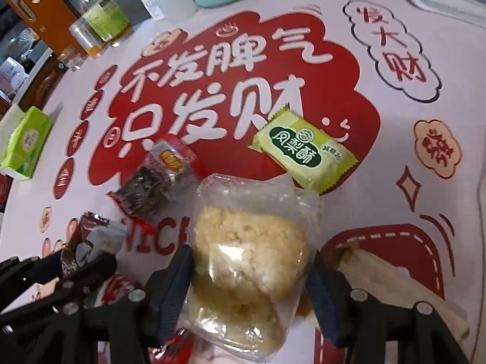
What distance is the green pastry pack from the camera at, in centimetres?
15.7 centimetres.

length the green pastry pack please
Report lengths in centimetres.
6.8 centimetres.

